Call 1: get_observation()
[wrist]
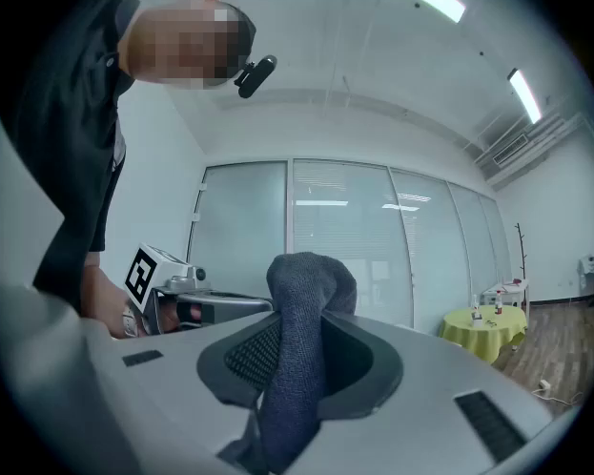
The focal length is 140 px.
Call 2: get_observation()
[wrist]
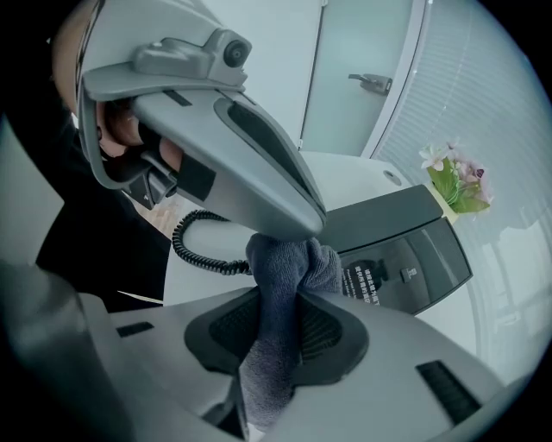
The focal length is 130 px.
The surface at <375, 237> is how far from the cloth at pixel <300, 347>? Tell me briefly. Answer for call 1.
Best guess: 50.1 inches.

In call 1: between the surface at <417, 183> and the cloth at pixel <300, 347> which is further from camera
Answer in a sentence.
The surface at <417, 183> is deeper.

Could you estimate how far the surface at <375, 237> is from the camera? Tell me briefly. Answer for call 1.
45.5 inches or so.

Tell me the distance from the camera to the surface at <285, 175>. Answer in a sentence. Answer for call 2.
The depth is 2.5 inches.

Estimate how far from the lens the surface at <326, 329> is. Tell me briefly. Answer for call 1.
Around 3.2 inches.

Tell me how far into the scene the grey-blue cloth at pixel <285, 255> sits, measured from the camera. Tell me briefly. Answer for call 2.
Looks like 3.8 inches.

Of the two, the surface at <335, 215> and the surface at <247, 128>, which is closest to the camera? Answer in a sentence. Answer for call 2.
It's the surface at <247, 128>.

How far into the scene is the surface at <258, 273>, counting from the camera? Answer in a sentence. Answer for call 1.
The camera is 42.1 inches from the surface at <258, 273>.

